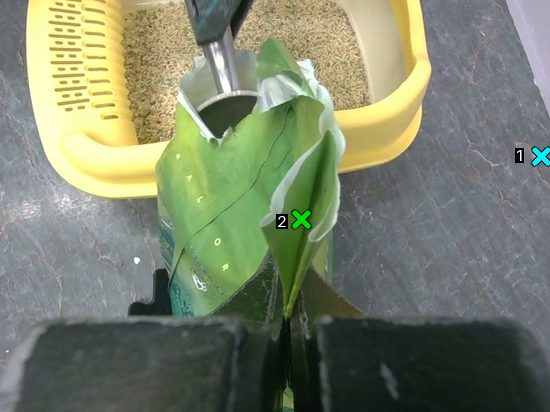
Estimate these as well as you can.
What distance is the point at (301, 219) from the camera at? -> In this image, the depth of the point at (301, 219) is roughly 0.096 metres.
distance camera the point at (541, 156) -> The distance between the lens and the point at (541, 156) is 0.470 metres.
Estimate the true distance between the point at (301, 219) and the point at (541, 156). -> The direct distance between the point at (301, 219) and the point at (541, 156) works out to 0.515 metres.
